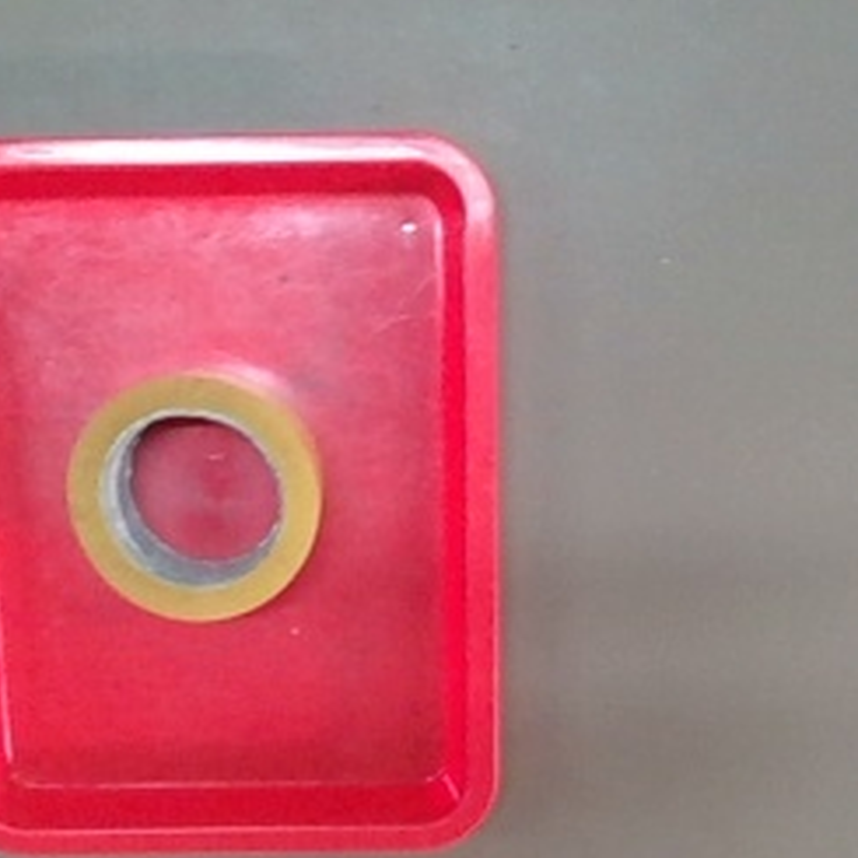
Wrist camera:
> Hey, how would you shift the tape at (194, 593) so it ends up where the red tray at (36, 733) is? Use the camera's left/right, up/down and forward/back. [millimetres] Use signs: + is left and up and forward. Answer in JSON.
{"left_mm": 87, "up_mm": -71, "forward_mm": 57}
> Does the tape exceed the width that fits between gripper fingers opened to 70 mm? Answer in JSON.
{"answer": true}
